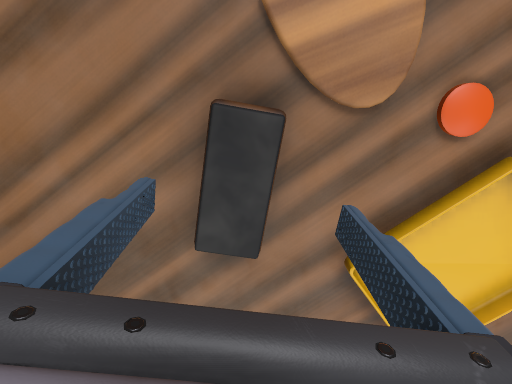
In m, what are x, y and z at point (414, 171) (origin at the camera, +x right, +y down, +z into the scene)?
(0.145, -0.019, 0.271)

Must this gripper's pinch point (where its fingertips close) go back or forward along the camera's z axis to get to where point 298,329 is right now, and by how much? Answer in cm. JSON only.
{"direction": "back", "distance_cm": 13.5}

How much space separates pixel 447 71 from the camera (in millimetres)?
245

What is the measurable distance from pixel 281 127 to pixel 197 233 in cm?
11.1

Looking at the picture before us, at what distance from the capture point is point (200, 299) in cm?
30.9

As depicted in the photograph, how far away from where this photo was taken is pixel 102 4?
0.226m

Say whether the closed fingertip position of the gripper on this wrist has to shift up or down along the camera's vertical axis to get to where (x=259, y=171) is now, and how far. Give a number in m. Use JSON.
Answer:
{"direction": "up", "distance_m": 0.027}

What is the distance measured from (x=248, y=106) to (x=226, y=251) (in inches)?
4.77

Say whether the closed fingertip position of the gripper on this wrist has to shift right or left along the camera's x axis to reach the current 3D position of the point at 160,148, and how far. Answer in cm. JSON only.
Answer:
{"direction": "left", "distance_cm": 7.9}

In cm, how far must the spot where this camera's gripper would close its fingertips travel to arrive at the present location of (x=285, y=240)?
9.6

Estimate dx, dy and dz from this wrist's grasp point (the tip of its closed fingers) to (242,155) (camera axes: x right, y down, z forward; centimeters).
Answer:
(-0.5, -3.9, 2.1)

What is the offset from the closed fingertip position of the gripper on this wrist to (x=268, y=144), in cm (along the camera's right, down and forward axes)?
(1.5, -4.7, 1.9)

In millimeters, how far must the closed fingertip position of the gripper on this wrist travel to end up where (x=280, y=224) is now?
84

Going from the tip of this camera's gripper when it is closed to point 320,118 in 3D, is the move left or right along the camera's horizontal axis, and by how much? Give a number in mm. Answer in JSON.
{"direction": "right", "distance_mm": 60}

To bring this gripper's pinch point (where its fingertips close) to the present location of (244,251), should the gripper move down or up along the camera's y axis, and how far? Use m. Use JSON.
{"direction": "down", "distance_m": 0.040}

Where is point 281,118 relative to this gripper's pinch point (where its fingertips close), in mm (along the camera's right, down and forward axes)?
(24, -66, 13)

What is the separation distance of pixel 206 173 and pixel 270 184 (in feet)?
0.168

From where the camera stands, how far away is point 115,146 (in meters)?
0.259

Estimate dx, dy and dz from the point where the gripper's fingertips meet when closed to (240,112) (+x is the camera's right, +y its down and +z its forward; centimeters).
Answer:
(-0.6, -7.0, 1.1)

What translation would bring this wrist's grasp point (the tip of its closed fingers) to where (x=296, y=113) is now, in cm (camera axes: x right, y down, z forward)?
(4.0, -7.8, 4.5)
